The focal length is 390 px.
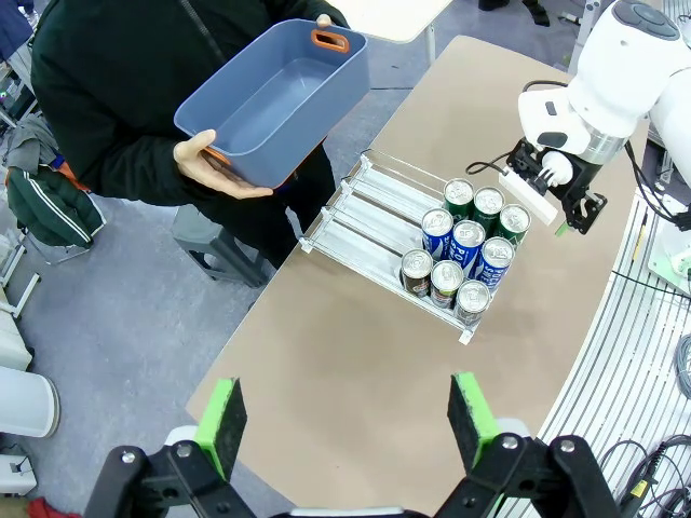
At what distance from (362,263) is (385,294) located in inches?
2.99

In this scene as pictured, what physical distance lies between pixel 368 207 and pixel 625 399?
0.72 m

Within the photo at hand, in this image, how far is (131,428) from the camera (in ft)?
5.26

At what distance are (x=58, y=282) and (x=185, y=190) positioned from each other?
2.21 metres

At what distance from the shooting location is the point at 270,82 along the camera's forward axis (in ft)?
2.02

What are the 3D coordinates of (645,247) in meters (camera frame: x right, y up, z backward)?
(0.749, 0.035, -0.776)

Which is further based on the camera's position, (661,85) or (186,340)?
(186,340)

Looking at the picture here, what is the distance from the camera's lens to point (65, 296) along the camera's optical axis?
1.98 metres

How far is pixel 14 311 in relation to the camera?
1938 mm

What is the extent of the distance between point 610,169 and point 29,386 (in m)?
2.62

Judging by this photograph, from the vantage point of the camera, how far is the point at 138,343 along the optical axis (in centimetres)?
176.9

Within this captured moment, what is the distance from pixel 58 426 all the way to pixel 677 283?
2.82 m

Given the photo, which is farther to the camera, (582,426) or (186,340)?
(186,340)

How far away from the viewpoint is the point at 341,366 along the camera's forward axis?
69.6 centimetres

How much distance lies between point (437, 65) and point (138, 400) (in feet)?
6.25

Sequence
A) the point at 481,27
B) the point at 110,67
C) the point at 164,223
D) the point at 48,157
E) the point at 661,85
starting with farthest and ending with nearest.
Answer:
the point at 481,27 > the point at 164,223 > the point at 48,157 > the point at 110,67 > the point at 661,85

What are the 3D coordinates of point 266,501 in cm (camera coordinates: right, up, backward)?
(-34.0, -100.2, -138.8)

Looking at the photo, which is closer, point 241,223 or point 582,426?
point 582,426

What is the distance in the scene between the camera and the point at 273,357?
726mm

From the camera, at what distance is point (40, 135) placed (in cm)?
146.3

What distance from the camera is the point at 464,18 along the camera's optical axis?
7.352ft

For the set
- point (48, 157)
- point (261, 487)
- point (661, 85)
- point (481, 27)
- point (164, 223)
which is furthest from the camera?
point (481, 27)

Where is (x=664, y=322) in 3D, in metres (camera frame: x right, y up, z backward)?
(0.759, -0.145, -0.701)
